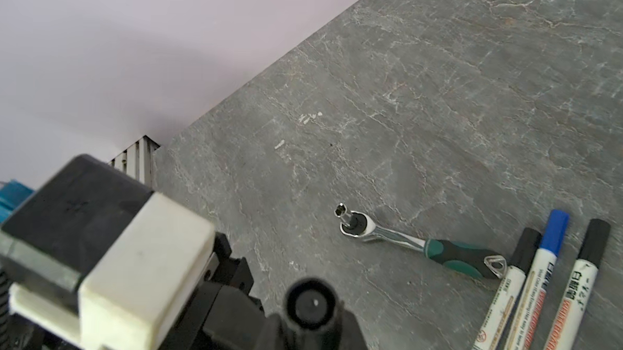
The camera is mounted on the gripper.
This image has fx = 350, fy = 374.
Operator: If we cropped this photo down to only its right half, would the wrench at column 425, row 247 still be in it?
Robot: yes
Operator: If the wrench at column 425, row 247 and the black cap at column 315, row 341 swapped places, would the wrench at column 425, row 247 look bigger to the camera afterward?
Robot: yes
Operator: If the wrench at column 425, row 247 tows the black cap at column 315, row 341 behind it, which way is the pair heading in the image, right or left?
Robot: right
Operator: If a sensor reports each object's distance from the lens in meters, which reading would be lower, the wrench at column 425, row 247 or the black cap at column 315, row 341?
Robot: the black cap
